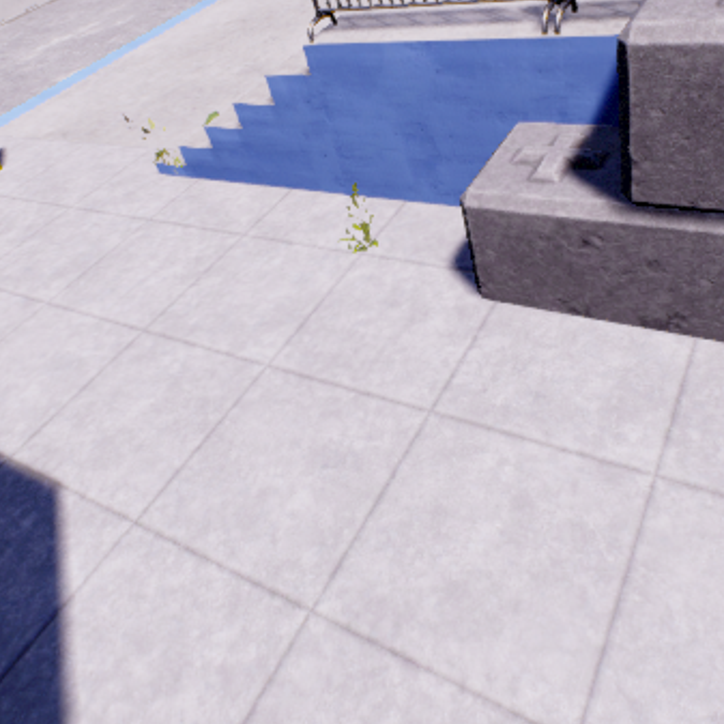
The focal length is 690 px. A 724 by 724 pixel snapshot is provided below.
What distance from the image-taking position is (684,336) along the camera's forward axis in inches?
156

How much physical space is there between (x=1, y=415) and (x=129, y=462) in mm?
1325

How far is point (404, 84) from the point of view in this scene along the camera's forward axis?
192 inches

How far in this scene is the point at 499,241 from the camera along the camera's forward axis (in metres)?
4.17

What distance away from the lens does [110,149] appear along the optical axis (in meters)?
8.23

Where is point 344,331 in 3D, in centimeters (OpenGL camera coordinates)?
(-11, 23, -475)

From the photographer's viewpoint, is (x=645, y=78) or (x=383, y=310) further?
(x=383, y=310)

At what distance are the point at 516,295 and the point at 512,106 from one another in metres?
1.34

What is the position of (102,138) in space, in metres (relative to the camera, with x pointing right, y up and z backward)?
(-3.40, 2.97, -8.85)

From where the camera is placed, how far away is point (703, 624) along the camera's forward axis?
2.92 metres

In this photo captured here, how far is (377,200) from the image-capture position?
5.86 metres

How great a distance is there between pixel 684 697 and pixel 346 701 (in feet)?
4.39

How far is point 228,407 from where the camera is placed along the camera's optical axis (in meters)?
4.53

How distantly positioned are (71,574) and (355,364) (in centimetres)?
195

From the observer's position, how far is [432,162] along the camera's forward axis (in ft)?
17.3

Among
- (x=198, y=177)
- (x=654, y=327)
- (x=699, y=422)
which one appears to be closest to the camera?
(x=699, y=422)

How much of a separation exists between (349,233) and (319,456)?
206 cm

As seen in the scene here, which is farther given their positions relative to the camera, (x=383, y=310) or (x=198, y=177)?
(x=198, y=177)

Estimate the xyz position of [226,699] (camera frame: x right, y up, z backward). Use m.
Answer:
(-0.58, -1.43, -3.26)

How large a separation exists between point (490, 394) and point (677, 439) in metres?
1.02

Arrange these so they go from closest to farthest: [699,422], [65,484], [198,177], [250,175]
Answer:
1. [699,422]
2. [65,484]
3. [250,175]
4. [198,177]

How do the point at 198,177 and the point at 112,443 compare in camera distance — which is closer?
the point at 112,443

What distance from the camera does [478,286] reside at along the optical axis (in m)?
4.63
